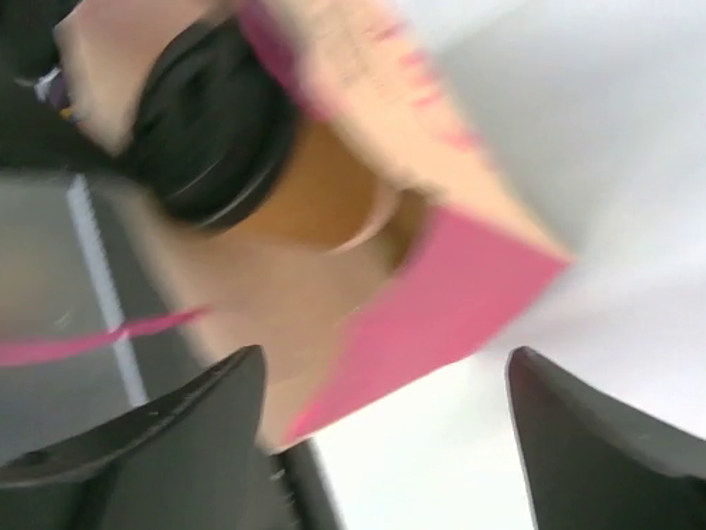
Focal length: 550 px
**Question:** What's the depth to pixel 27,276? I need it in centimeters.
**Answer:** I'd estimate 62.5 cm.

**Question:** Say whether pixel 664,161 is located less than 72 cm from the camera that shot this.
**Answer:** Yes

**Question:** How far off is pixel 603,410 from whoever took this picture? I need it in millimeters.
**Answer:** 94 mm or so.

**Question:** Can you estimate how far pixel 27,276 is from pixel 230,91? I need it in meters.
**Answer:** The distance is about 0.525 m.

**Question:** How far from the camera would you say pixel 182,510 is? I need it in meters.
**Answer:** It's 0.094 m away.

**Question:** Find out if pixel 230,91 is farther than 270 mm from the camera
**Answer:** No

